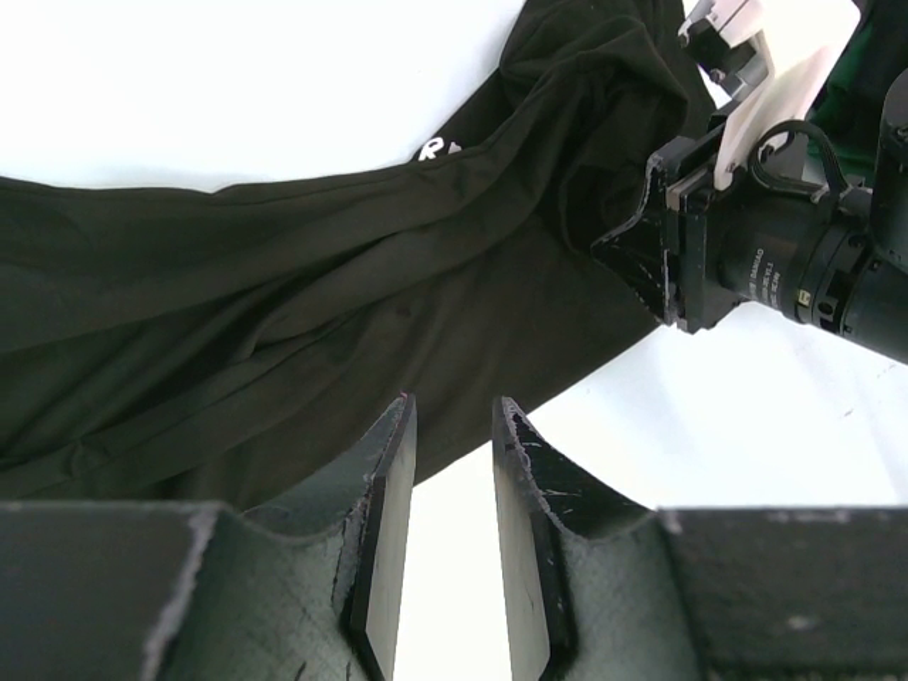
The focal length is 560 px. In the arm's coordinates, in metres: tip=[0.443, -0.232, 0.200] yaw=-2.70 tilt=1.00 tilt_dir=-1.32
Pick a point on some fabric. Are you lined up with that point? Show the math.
Fabric: at (203, 346)
Going straight down, the gripper lands at: (367, 401)
Offset right in the image ≈ -0.087 m
Offset up in the image ≈ 0.030 m
Image right, in the arm's axes = (cos(yaw), sin(yaw)) = (cos(-2.70), sin(-2.70)) = (-0.904, -0.427)
Image up, in the arm's axes = (-sin(yaw), cos(yaw)) = (0.427, -0.904)
Move = offset right · image right + offset up · image up = -0.087 · (-0.904, -0.427) + 0.030 · (0.427, -0.904) = (0.091, 0.010) m
Target = tip + move = (0.443, -0.232) + (0.091, 0.010) = (0.534, -0.222) m
Length of the move = √(0.091² + 0.010²) = 0.092 m
Lined up (within 0.02 m)? 0.092 ≥ 0.02, so no
